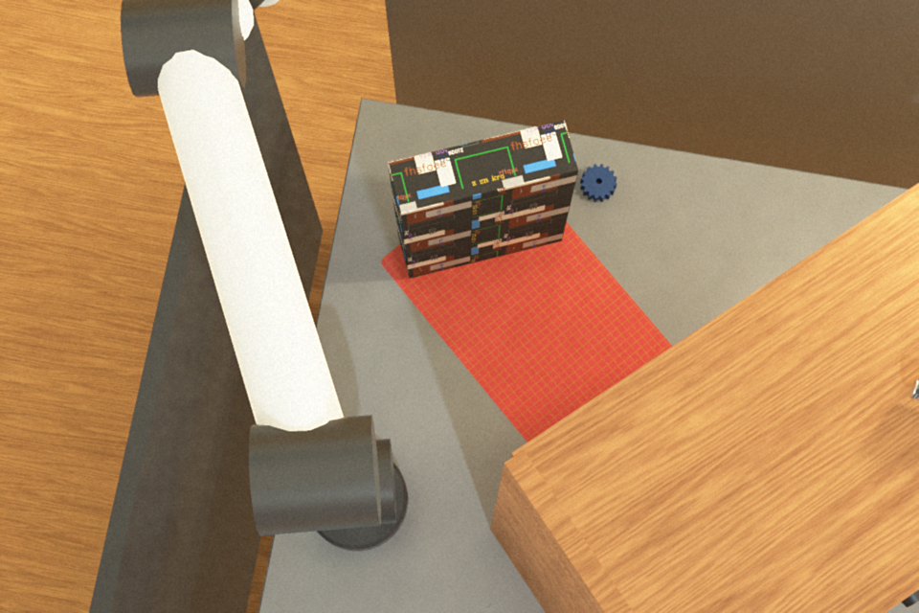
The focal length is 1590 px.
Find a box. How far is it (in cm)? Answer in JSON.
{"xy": [483, 198], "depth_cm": 163.1}
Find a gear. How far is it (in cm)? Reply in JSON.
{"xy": [599, 177], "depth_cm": 188.9}
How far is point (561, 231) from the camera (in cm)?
184.1
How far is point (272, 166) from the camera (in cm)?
203.5
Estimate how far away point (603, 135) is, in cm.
244.5
